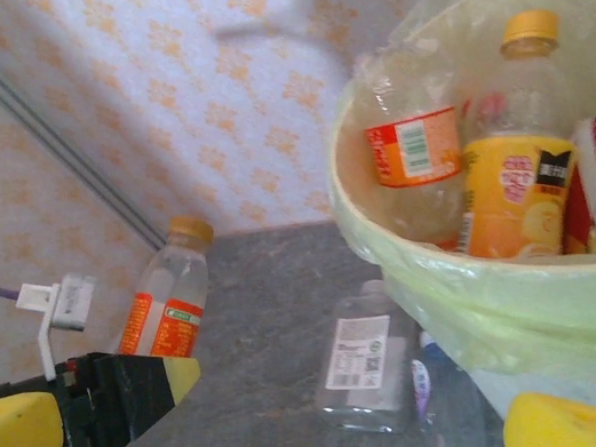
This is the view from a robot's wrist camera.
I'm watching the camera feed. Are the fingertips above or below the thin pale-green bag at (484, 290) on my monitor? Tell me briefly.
In the photo, the fingertips are below the thin pale-green bag at (484, 290).
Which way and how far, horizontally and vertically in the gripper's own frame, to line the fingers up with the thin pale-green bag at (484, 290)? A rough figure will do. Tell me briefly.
You'd move 8cm to the right and 2cm down.
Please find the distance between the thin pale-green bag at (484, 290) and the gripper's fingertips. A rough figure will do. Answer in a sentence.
The distance separating the thin pale-green bag at (484, 290) from the fingertips is 12cm.
